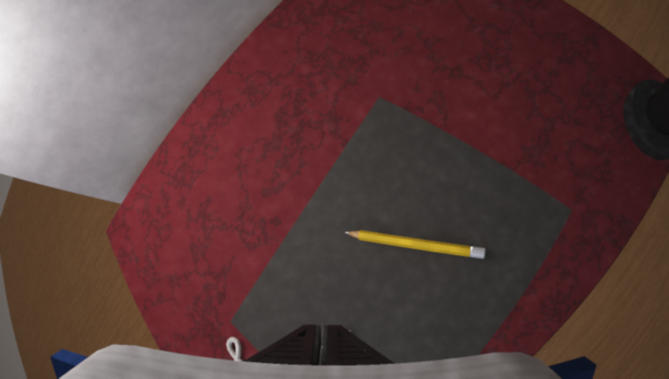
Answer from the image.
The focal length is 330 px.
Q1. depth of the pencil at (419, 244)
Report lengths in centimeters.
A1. Roughly 31.9 centimeters

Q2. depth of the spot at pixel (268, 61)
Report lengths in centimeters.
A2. Roughly 45.5 centimeters

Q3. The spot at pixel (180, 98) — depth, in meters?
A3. Roughly 0.599 meters

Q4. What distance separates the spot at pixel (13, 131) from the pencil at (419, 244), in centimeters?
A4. Roughly 63.8 centimeters

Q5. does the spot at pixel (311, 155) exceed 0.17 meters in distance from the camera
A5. Yes

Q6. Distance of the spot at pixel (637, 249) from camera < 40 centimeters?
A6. No

